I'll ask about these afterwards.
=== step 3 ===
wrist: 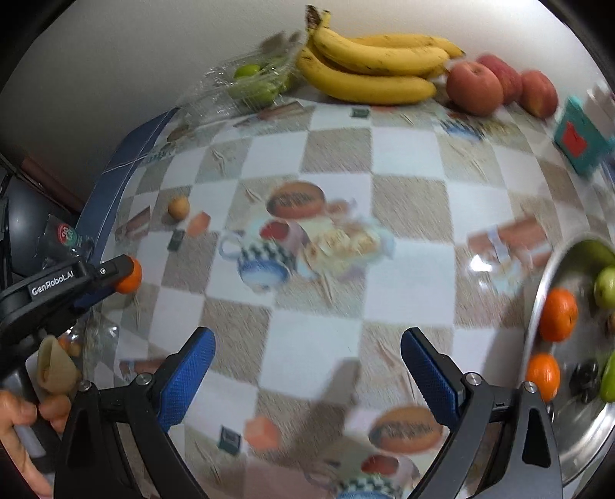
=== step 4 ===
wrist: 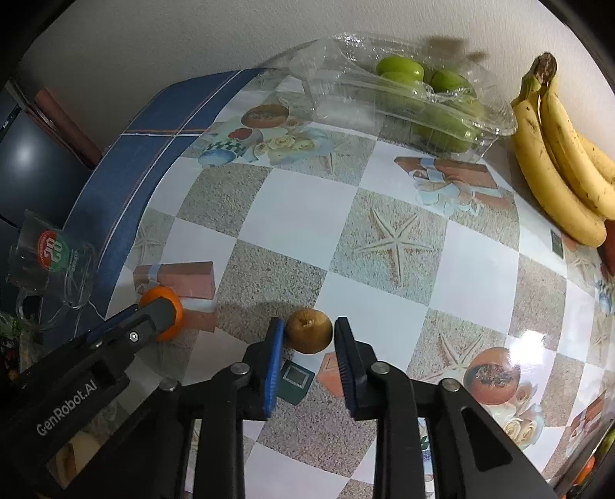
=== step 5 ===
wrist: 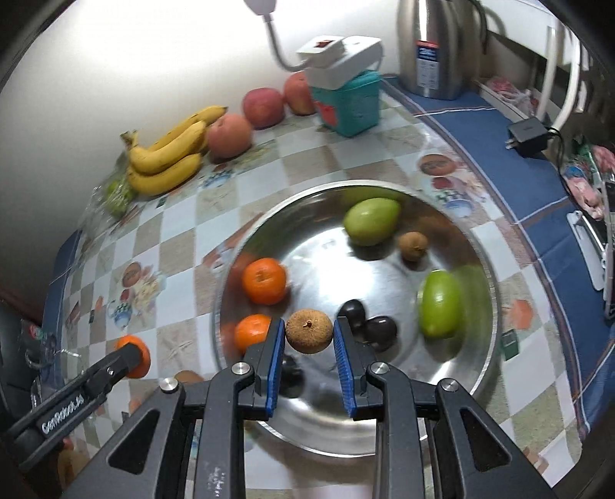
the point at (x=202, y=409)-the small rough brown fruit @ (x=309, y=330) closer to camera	the point at (x=202, y=409)
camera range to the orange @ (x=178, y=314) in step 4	141 mm
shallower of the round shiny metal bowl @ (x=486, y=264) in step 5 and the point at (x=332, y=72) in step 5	the round shiny metal bowl @ (x=486, y=264) in step 5
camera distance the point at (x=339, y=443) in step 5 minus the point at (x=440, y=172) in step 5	-98 mm
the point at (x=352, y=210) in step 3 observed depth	184 mm
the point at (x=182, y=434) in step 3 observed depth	154 mm
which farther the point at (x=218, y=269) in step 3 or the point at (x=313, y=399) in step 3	the point at (x=218, y=269) in step 3
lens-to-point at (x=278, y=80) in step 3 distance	232 mm
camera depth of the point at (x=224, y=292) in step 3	190 mm
